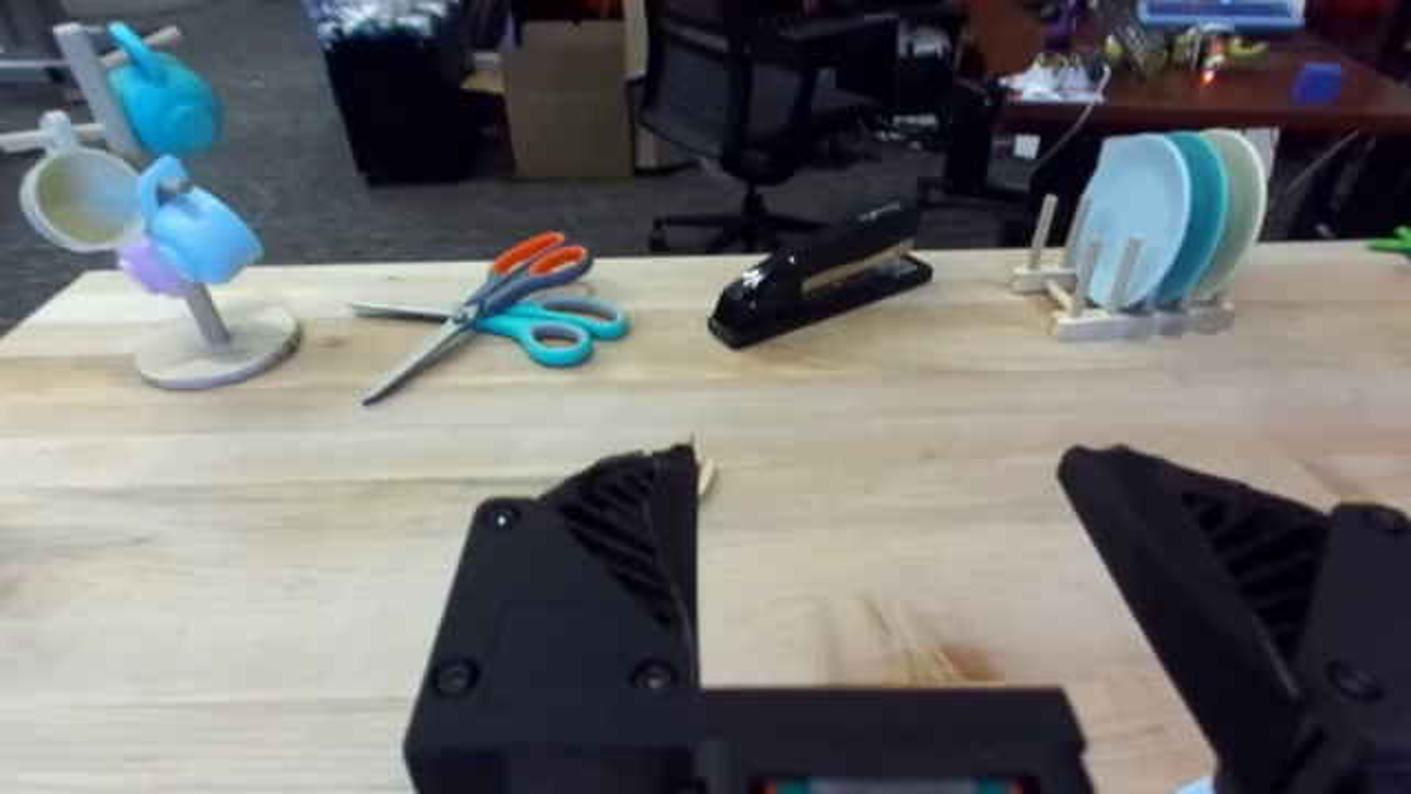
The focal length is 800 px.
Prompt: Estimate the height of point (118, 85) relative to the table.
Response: Approximately 17 centimetres

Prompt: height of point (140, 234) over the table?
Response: Approximately 10 centimetres

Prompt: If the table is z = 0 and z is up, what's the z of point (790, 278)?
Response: Approximately 4 centimetres

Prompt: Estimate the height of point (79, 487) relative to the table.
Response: Approximately 0 centimetres

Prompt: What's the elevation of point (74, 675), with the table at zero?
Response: Approximately 0 centimetres

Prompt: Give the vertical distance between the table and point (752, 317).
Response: Approximately 2 centimetres

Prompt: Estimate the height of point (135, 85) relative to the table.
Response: Approximately 17 centimetres

